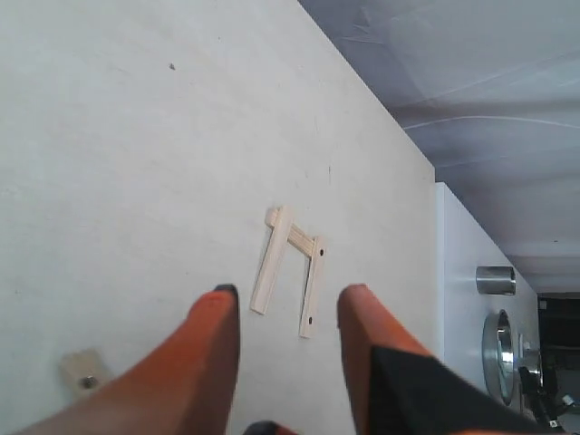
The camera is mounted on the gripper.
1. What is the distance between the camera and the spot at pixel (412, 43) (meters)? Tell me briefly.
Depth: 0.761 m.
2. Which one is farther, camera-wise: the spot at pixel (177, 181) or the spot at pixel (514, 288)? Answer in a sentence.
The spot at pixel (514, 288) is the farther one.
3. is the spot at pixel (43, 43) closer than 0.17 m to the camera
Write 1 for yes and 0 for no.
0
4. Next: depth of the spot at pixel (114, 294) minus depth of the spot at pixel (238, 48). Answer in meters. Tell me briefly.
About -0.149 m.
